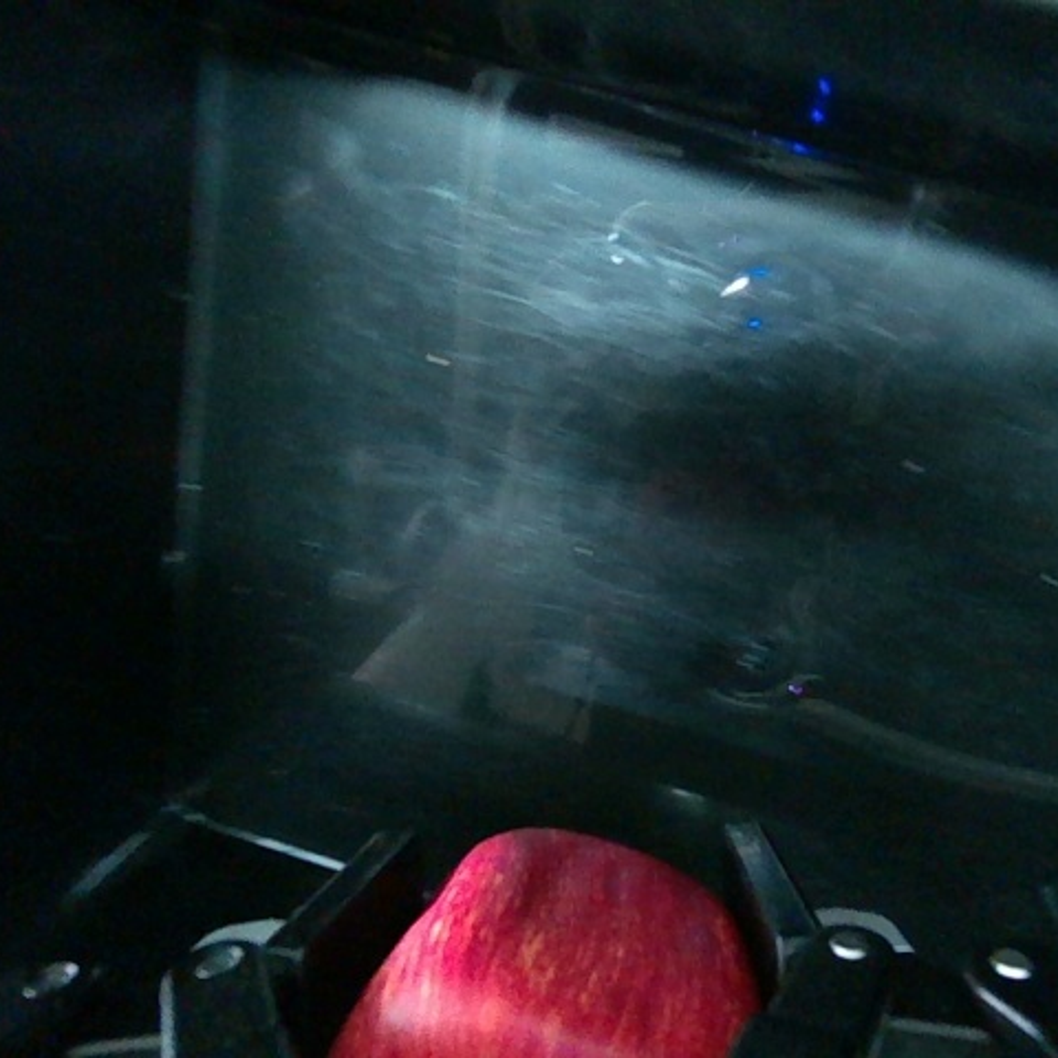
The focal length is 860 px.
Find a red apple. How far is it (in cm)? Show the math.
Position in the image: (563, 946)
Edge pixels: (400, 943), (741, 943)
Apparent size = 741 - 400 = 341 px
Real size ~ 4.9 cm
Distance = focal length * real size / apparent size = 860 * 4.9 / 341 = 12.4 cm
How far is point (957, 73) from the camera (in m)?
0.146
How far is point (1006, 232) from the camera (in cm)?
16.5
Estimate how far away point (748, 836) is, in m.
0.147
